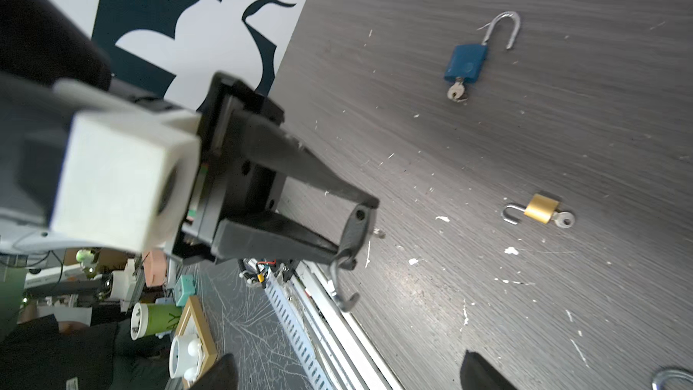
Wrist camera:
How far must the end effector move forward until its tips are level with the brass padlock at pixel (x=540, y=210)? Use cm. About 14.8 centimeters
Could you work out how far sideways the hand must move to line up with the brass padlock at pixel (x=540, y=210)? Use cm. Right by 17.4 centimeters
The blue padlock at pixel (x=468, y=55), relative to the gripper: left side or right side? Right
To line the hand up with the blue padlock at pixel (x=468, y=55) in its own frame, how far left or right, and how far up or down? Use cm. Right by 13.6 centimeters; up by 11.1 centimeters
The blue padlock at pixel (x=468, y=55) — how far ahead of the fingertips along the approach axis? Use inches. About 10.8 inches
